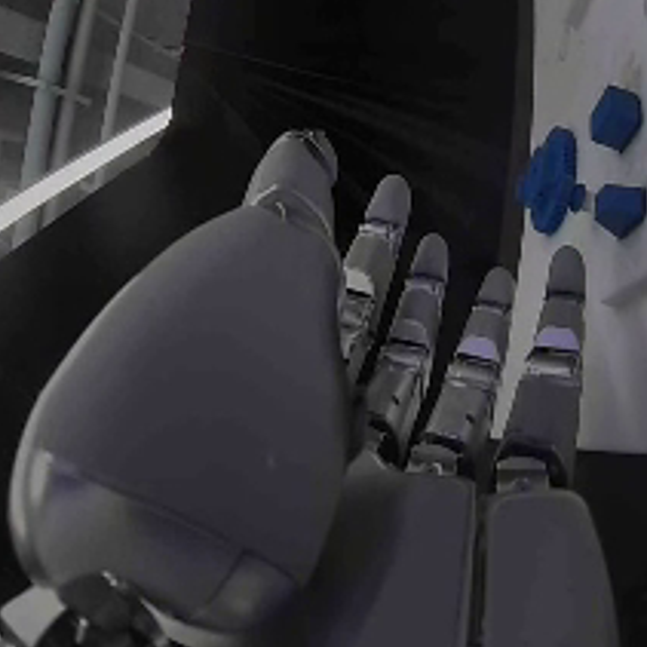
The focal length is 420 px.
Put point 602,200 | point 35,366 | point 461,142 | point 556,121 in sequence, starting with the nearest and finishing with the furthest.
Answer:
point 602,200 < point 556,121 < point 35,366 < point 461,142

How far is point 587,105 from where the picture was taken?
0.729 feet

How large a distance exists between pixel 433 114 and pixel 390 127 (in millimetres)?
136

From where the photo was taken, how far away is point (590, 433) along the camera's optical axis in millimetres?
180

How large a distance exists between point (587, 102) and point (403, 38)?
1093 millimetres

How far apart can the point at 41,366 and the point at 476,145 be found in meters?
1.21

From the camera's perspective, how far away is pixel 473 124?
105.8 centimetres

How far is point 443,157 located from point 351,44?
0.44 meters

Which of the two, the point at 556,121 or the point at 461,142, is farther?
the point at 461,142

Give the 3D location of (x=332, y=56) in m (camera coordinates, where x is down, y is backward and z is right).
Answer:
(-0.700, -1.247, 0.047)

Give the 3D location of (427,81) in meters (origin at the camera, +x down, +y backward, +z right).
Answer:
(-0.558, -1.125, 0.328)

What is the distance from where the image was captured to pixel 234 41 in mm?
1417

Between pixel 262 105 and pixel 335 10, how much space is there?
38.8cm

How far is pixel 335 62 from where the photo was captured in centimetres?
124.7

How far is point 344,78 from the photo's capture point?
1.23 metres

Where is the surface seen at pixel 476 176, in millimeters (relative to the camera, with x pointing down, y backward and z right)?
(-308, -1091, 436)

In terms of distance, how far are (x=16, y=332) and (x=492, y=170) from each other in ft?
4.21

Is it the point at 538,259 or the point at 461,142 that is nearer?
the point at 538,259

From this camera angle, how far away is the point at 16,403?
2.422 ft

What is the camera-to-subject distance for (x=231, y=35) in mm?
1422

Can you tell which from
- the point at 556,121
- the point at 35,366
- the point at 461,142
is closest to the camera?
the point at 556,121

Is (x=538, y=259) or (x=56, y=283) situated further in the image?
(x=56, y=283)

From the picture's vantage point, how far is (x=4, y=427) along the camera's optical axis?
69.8 cm
